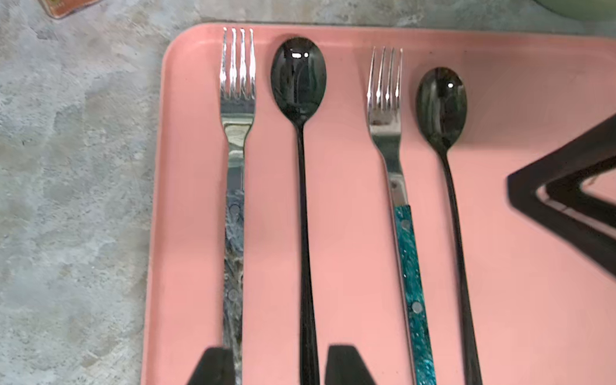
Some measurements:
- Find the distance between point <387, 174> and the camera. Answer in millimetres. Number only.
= 270
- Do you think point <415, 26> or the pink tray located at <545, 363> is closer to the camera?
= pink tray located at <545, 363>
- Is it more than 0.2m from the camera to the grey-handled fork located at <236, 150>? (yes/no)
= yes
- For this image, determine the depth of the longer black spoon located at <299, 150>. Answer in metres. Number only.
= 0.263
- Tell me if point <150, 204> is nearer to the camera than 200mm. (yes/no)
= no
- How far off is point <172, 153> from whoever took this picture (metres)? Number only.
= 0.250
